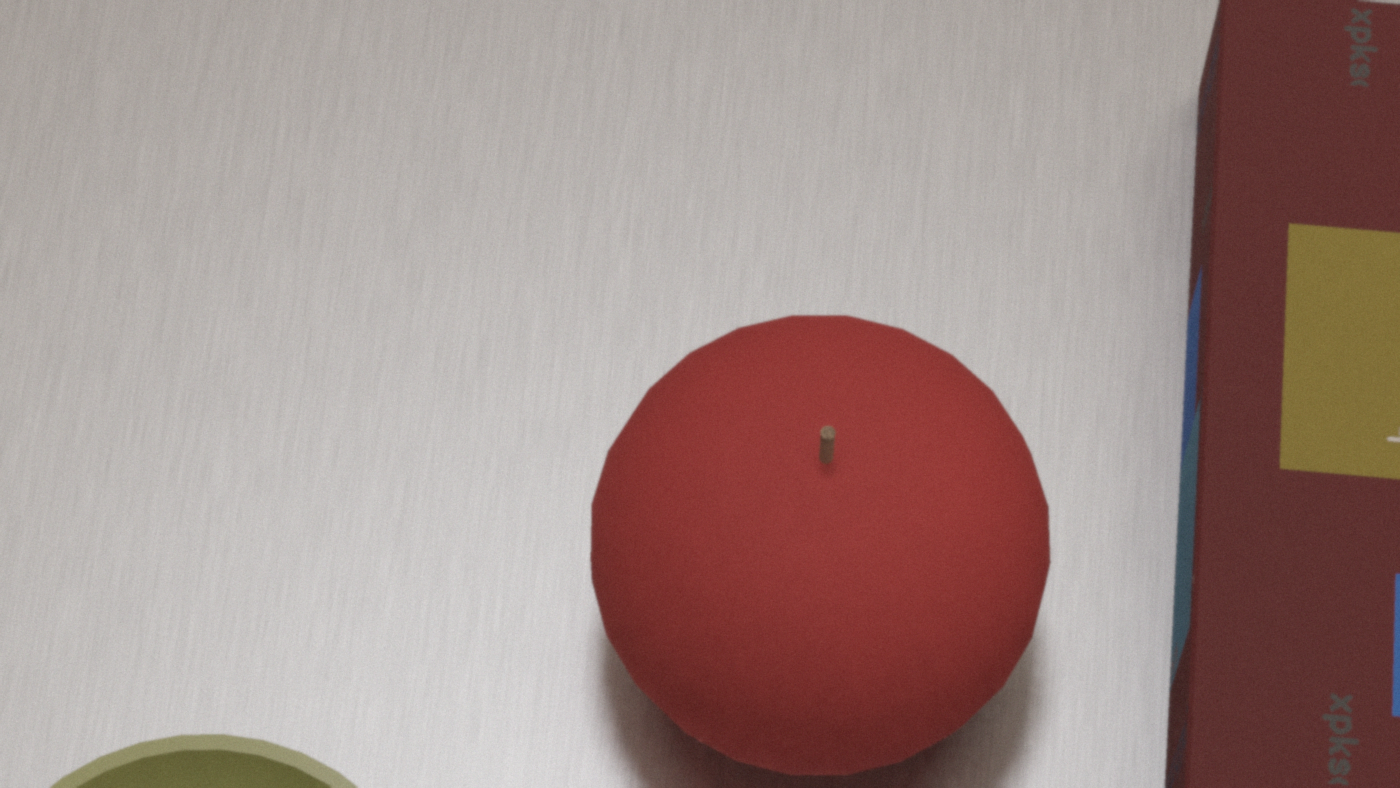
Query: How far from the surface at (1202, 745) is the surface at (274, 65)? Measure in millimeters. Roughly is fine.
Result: 239 mm
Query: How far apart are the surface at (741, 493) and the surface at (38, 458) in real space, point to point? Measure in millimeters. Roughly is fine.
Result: 158 mm
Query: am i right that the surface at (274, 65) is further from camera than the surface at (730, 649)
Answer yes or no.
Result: yes
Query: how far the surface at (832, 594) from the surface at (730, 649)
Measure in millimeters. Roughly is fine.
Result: 21 mm
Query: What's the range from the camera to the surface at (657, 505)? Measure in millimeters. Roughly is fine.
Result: 698 mm
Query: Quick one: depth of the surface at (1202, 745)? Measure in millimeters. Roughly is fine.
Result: 707 mm
